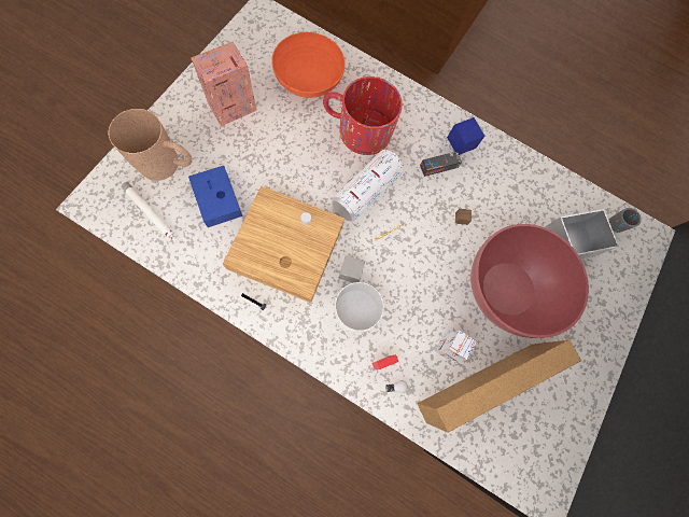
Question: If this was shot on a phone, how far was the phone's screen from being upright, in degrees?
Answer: Roughly 74 degrees.

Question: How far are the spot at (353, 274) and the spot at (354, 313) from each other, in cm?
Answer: Roughly 6.6 centimetres.

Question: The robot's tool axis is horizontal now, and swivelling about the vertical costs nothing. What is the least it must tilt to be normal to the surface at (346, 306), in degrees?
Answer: Roughly 90 degrees.

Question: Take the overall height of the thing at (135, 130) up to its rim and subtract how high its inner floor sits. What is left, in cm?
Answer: Roughly 9.2 centimetres.

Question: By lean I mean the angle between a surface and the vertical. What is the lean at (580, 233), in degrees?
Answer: Roughly 89 degrees.

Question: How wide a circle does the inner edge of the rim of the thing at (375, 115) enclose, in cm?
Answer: Roughly 9.3 centimetres.

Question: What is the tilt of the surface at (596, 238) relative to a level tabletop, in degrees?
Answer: Roughly 89 degrees.

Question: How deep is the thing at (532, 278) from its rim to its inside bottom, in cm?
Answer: Roughly 7.6 centimetres.

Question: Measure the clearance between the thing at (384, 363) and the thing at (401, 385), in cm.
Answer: Roughly 2.6 centimetres.

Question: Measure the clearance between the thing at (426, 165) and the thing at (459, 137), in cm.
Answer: Roughly 0.8 centimetres.

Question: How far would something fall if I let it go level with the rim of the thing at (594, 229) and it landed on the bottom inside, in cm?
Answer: Roughly 5.2 centimetres.

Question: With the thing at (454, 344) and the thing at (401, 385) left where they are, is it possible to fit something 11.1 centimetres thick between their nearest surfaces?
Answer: No.

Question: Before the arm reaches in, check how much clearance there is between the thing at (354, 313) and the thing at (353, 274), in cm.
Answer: Roughly 0.8 centimetres.

